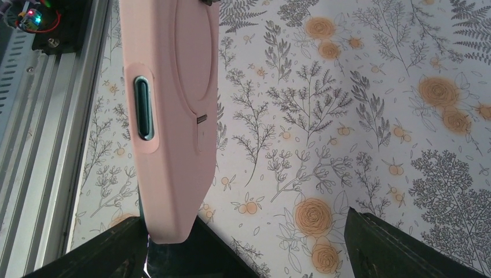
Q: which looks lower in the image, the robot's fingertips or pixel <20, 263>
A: Pixel <20, 263> is lower in the image.
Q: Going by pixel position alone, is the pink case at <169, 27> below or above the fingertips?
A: In the 2D image, the pink case at <169, 27> is above the fingertips.
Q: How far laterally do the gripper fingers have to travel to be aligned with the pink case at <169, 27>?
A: Looks like 0.026 m to the left.
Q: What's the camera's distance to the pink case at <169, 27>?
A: The camera is 0.076 m from the pink case at <169, 27>.
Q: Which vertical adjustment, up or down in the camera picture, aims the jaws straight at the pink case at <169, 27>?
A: Should be up.
